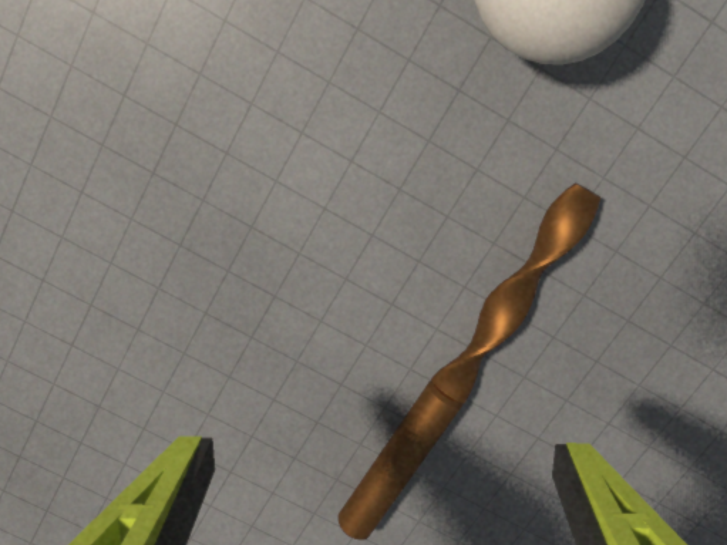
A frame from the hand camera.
which one is more distant pixel x=478, y=20 or pixel x=142, y=279
=> Pixel x=142, y=279
I want to know how far pixel x=253, y=211 is from the camera. Roughly is fine.
=> 8 inches
How far is pixel x=39, y=33 away from pixel x=714, y=123? Roughly is fine.
=> 7 inches
Depth estimate for pixel x=714, y=123, please. Roughly is fine.
=> 7 inches
Guess how far pixel x=379, y=474 is from the lens. Roughly is fine.
=> 9 inches
